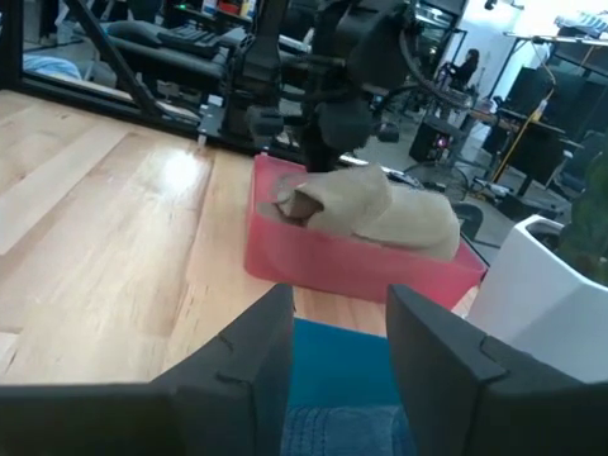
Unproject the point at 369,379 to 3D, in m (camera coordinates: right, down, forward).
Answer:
(0.044, 0.103, 0.278)

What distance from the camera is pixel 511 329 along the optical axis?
0.334 meters

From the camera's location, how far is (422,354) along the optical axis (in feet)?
0.267

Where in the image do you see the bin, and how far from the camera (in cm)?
[321,260], 41.0 cm

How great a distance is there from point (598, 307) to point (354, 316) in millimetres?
202

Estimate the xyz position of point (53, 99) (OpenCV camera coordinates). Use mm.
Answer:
(-399, -205, 650)

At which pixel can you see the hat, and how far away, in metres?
[390,209], 0.435 metres

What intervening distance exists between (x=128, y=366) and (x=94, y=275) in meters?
0.101

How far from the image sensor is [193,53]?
3.484 feet

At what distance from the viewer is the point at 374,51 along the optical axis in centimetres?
36.4

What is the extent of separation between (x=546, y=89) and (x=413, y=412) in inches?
173.79

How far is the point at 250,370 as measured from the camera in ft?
0.200

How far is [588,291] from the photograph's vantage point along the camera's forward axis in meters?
0.281

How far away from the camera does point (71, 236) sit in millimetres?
372

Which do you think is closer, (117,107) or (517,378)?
(517,378)

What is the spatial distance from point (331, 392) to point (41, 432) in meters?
0.263

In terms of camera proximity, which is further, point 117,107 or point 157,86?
point 157,86

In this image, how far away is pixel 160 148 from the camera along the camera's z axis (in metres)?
0.617

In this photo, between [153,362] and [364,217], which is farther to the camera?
[364,217]
